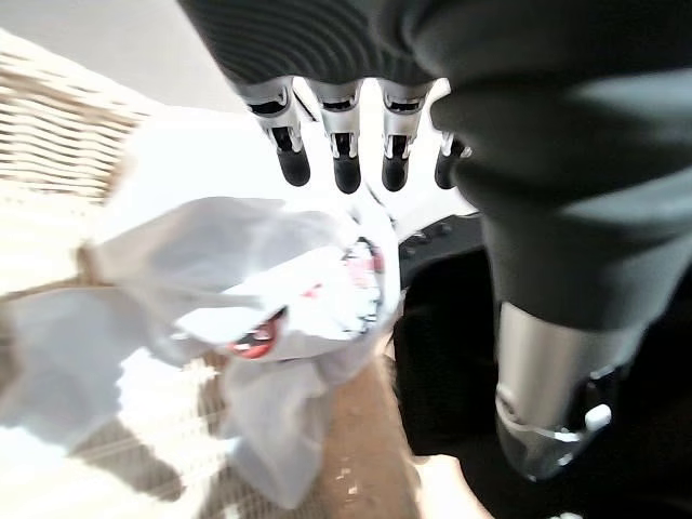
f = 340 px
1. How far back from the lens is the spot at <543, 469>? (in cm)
10.4 cm or so.
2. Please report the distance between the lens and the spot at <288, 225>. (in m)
0.194 m, roughly.
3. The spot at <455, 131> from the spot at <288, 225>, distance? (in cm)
14.4 cm
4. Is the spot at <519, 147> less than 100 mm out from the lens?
Yes
